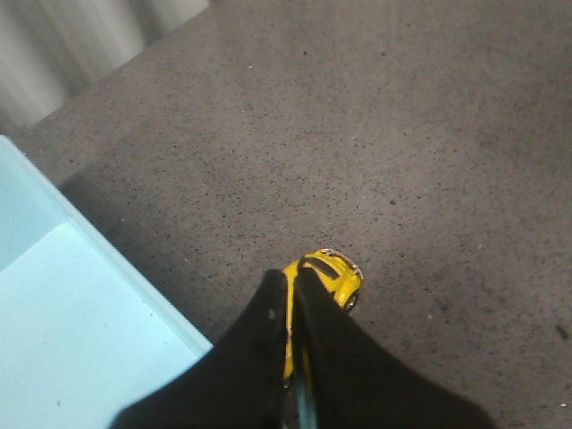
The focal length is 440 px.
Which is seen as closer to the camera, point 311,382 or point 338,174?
point 311,382

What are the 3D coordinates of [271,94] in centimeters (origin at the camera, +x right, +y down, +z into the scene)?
(-1.6, -10.8, 46.4)

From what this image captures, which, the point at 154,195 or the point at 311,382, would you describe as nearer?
the point at 311,382

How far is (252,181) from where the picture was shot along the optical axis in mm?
391

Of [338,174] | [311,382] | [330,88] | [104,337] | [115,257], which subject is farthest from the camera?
[330,88]

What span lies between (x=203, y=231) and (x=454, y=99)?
0.262 metres

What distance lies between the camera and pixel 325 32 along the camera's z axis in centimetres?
51.9

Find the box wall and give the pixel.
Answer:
(134, 294)

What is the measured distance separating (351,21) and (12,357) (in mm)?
469

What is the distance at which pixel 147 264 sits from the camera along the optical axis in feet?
1.152

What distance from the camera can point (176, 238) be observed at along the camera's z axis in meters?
0.364

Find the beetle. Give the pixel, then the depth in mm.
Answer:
(332, 279), 285 mm

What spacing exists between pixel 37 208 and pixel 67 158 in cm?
10.3

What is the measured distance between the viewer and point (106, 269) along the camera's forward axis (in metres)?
0.343

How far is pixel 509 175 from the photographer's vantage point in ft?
1.162

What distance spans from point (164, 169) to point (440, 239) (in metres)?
0.252

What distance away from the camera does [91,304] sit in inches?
12.85

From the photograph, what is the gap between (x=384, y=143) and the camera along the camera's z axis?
39.6cm

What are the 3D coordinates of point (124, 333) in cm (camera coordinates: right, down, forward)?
(-11.2, 9.5, 30.7)
